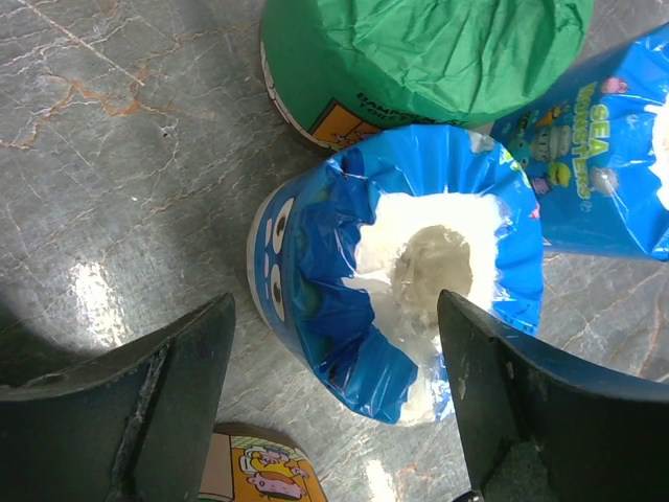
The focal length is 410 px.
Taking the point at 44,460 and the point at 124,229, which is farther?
the point at 124,229

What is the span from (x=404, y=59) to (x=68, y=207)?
0.562 feet

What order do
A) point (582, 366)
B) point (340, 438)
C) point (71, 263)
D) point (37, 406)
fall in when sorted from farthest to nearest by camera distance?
point (340, 438) → point (71, 263) → point (582, 366) → point (37, 406)

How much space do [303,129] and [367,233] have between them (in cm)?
9.7

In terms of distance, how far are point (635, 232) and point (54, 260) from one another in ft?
0.888

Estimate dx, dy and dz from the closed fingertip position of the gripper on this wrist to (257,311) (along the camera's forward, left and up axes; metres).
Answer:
(0.081, 0.045, -0.014)

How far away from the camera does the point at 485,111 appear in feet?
0.447

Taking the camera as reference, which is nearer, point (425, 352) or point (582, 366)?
point (582, 366)

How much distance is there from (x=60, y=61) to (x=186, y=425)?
0.611 feet

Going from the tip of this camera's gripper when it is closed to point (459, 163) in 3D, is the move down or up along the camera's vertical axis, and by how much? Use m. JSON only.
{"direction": "up", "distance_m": 0.050}

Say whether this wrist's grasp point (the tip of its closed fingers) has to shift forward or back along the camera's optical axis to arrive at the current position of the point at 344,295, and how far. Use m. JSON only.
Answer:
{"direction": "back", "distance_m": 0.021}

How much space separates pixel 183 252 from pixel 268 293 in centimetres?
7.4

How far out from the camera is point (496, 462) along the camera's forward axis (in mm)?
96

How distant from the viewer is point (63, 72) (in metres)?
0.192

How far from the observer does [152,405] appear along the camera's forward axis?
0.275ft

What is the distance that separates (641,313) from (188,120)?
0.373 m

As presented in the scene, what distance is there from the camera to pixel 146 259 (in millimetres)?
209

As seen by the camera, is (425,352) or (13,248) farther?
(13,248)

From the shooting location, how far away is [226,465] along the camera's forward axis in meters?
0.182

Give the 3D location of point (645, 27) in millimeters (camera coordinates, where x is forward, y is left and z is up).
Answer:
(321, -241, 178)

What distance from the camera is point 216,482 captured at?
0.554 ft

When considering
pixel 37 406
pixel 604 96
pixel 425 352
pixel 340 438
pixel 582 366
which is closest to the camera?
pixel 37 406

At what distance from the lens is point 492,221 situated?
0.498 feet

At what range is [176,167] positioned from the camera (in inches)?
8.32

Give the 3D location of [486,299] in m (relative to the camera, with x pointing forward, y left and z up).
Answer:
(0.154, -0.055, -0.018)

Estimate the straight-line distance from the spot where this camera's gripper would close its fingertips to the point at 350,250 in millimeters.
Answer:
29

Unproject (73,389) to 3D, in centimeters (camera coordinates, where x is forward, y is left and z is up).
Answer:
(6.7, 4.4, -2.3)
